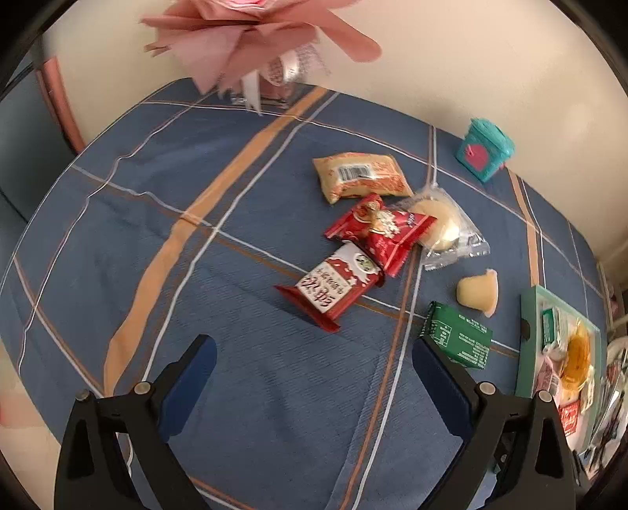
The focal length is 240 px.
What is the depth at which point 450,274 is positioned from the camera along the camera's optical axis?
0.222 meters

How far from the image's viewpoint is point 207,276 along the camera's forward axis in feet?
0.642

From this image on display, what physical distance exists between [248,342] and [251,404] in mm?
49

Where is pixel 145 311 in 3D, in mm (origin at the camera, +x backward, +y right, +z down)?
(-174, -148, 37)

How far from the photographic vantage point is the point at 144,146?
270 millimetres

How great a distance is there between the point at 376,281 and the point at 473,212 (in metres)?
0.198

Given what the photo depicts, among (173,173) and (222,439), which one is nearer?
(222,439)

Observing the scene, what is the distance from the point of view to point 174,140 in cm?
27.6

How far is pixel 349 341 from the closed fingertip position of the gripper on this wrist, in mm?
66

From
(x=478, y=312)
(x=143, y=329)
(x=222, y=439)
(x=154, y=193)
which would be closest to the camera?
(x=222, y=439)

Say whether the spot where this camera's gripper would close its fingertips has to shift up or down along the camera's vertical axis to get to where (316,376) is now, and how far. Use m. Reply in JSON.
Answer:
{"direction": "down", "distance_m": 0.047}

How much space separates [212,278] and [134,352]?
100 millimetres

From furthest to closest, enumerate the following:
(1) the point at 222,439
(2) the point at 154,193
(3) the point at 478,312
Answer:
(2) the point at 154,193 > (3) the point at 478,312 > (1) the point at 222,439

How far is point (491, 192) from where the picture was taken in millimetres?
296

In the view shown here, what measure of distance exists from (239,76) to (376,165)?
18.9 centimetres

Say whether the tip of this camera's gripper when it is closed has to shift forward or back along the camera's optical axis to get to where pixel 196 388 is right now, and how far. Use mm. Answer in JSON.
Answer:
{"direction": "back", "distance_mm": 52}

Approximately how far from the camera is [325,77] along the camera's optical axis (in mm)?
358

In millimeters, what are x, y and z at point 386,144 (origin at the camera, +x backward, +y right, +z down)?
(-300, 106, -179)

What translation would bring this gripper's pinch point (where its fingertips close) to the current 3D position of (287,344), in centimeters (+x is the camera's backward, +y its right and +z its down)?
(-4.9, -1.9, 2.3)

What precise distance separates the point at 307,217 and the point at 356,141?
0.515 feet

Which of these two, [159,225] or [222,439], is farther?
[159,225]

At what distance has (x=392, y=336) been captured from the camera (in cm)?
19.0

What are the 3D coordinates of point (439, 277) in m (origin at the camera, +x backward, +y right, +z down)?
(-0.219, 0.128, 0.008)

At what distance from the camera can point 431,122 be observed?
1.185 ft

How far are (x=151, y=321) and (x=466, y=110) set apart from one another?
0.563 m

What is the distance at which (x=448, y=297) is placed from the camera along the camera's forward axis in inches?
8.30

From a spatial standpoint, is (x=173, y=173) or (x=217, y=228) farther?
(x=173, y=173)
